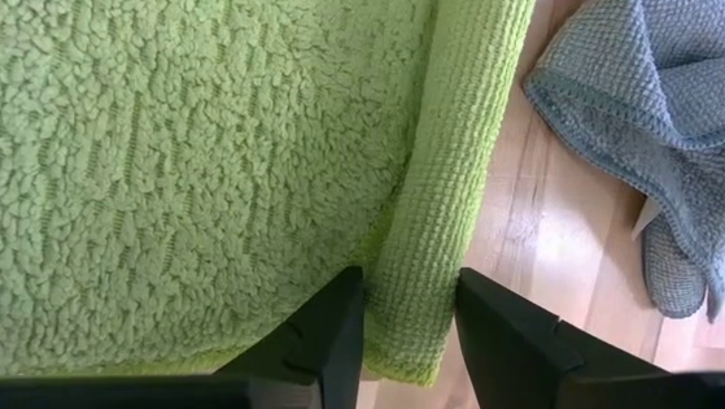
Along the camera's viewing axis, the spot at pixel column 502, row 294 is 86 millimetres out.
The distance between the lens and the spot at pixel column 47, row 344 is 84 millimetres.
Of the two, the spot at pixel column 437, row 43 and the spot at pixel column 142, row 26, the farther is the spot at pixel column 437, row 43.
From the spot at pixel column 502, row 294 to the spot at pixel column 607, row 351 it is 25 millimetres.
